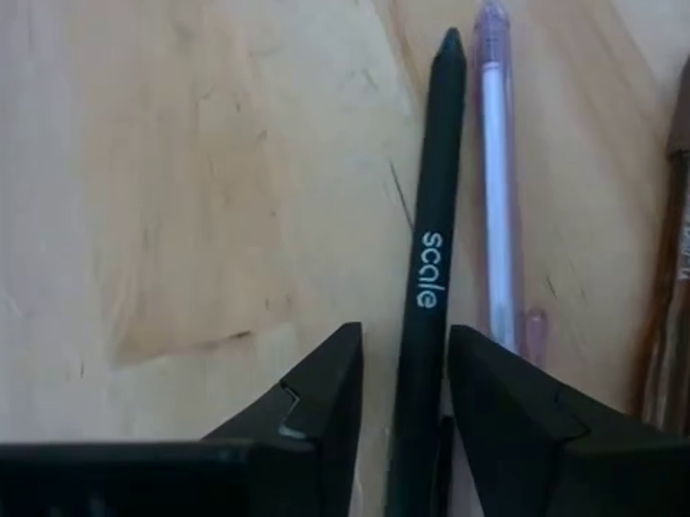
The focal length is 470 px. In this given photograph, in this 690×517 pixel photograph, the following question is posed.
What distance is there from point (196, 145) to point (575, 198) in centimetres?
10.1

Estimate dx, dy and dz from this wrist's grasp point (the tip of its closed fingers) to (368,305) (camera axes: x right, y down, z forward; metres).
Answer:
(-0.009, -0.009, 0.003)

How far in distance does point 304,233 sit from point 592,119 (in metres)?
0.09

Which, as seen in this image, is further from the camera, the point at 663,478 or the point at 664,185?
the point at 664,185

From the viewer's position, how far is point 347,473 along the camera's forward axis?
8.0 cm

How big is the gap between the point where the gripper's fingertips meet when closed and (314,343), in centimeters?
2.2

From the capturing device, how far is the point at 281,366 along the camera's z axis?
0.11 metres

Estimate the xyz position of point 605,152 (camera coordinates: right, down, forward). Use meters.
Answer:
(0.072, -0.029, 0.125)

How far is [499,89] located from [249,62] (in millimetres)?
69

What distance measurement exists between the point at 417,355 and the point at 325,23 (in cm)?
9.8

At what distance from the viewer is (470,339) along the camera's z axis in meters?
0.09

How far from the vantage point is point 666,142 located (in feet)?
0.41

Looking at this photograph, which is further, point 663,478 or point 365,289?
point 365,289

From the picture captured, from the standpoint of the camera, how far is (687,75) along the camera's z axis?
128 millimetres

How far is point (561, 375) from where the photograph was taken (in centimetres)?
10.7

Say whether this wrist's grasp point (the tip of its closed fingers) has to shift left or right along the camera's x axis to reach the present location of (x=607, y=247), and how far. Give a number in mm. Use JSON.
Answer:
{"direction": "right", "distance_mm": 53}

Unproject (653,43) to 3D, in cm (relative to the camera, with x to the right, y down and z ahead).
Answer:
(9.3, -6.5, 13.6)

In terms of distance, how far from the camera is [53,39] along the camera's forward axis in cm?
13.2

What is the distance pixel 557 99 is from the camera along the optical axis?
129 mm

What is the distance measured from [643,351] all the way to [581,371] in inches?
0.66

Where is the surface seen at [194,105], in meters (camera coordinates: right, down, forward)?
(-0.040, -0.041, 0.127)

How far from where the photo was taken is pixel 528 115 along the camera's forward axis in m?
0.13

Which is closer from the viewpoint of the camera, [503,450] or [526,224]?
[503,450]

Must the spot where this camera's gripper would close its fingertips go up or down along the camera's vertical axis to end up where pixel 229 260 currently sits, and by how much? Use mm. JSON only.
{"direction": "up", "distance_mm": 20}

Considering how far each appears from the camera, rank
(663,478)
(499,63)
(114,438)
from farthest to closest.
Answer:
(499,63)
(114,438)
(663,478)

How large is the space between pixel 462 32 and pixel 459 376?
10.0 cm

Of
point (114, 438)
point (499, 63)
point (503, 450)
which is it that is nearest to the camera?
point (503, 450)
